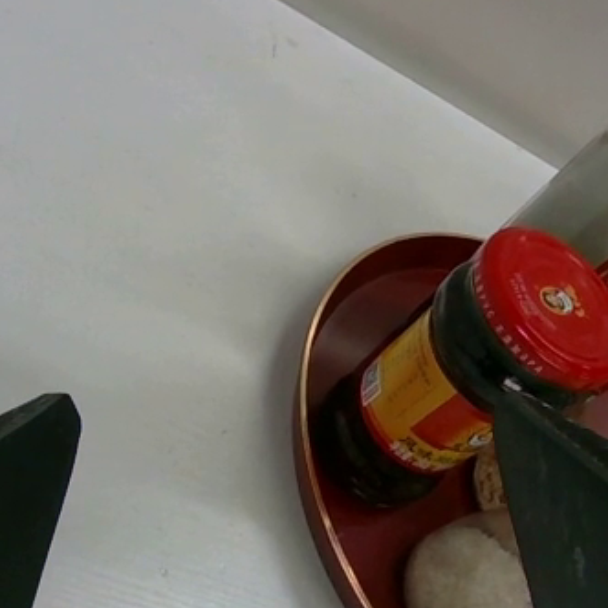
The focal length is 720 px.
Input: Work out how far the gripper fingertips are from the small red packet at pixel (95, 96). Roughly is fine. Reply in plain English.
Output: No small red packet in view, so I can't say.
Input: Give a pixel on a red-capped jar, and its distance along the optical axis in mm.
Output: (548, 312), 247 millimeters
